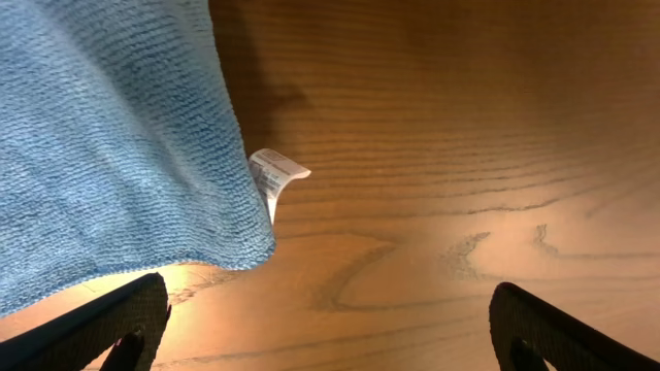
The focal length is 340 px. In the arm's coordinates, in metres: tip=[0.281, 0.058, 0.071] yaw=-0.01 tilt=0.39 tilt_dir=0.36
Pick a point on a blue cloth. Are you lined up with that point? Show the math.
Blue cloth: at (129, 196)
Spot straight below the gripper: (268, 206)
Offset right in the picture: about -0.060 m
Offset up in the picture: about 0.014 m
Picture right, in the arm's axes = (cos(yaw), sin(yaw)) = (cos(-0.01), sin(-0.01)) = (1.000, -0.010)
Picture up, in the arm's axes = (-sin(yaw), cos(yaw)) = (0.010, 1.000)
Move = offset right * picture right + offset up * picture up = -0.060 * (1.000, -0.010) + 0.014 * (0.010, 1.000) = (-0.060, 0.015) m
Target = tip + move = (0.281, 0.058) + (-0.060, 0.015) = (0.221, 0.073) m
Distance to move = sqrt((-0.060)^2 + 0.015^2) = 0.062 m
Lined up (within 0.02 m)? 0.062 >= 0.02, so no
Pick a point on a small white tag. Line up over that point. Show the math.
Small white tag: at (275, 170)
Spot straight below the gripper: (268, 206)
Offset right in the picture: about -0.001 m
Offset up in the picture: about 0.026 m
Picture right, in the arm's axes = (cos(yaw), sin(yaw)) = (cos(-0.01), sin(-0.01)) = (1.000, -0.010)
Picture up, in the arm's axes = (-sin(yaw), cos(yaw)) = (0.010, 1.000)
Move = offset right * picture right + offset up * picture up = -0.001 * (1.000, -0.010) + 0.026 * (0.010, 1.000) = (-0.001, 0.026) m
Target = tip + move = (0.281, 0.058) + (-0.001, 0.026) = (0.280, 0.084) m
Distance to move = sqrt((-0.001)^2 + 0.026^2) = 0.026 m
Lined up before moving (within 0.02 m)? 0.026 >= 0.02, so no
